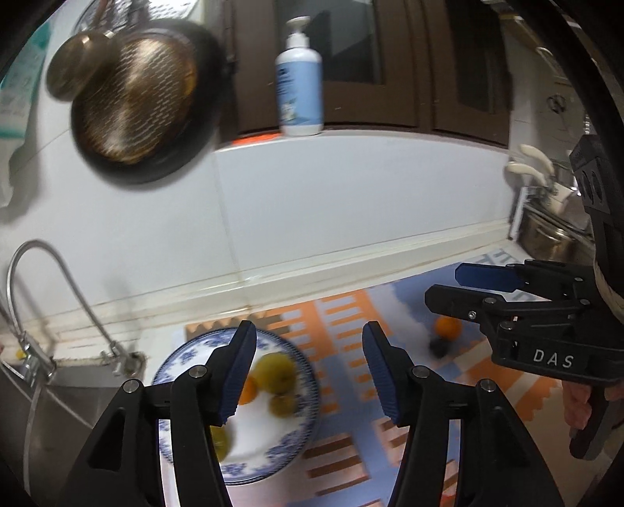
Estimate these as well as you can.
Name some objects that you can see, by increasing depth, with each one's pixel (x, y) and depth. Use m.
- yellow-green round fruit: [221, 443]; 0.171 m
- blue and white plate: [263, 443]; 0.194 m
- yellow-green round fruit: [284, 406]; 0.219 m
- orange fruit: [249, 391]; 0.232 m
- yellow-green round fruit: [274, 373]; 0.232 m
- blue white pump bottle: [299, 68]; 0.232 m

